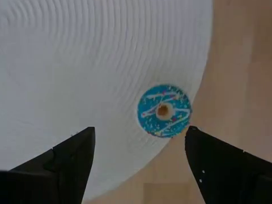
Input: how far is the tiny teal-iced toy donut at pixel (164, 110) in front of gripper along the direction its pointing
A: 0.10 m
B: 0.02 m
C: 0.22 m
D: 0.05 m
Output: D
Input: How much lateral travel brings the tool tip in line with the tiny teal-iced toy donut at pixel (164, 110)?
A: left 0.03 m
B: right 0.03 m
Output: B
